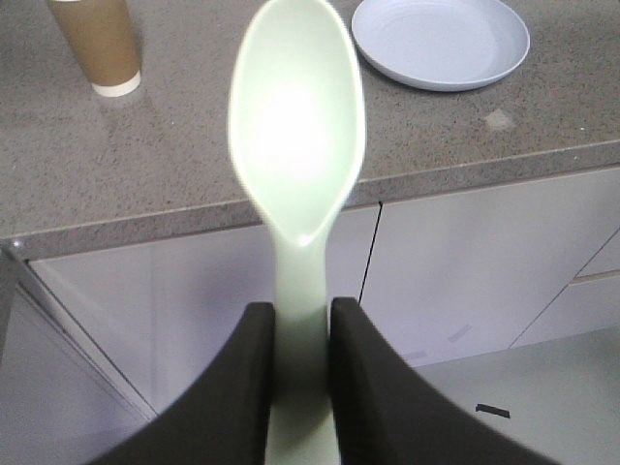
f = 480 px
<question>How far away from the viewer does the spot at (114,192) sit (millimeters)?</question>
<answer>around 486 mm</answer>
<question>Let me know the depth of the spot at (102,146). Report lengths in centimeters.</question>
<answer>around 52.3 cm</answer>
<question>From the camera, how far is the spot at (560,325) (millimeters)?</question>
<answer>around 1017 mm</answer>
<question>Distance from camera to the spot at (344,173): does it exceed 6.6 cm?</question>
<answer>yes</answer>
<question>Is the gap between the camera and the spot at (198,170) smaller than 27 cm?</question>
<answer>no</answer>
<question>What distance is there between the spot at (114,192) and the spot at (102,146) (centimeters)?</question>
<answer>around 6.9 cm</answer>
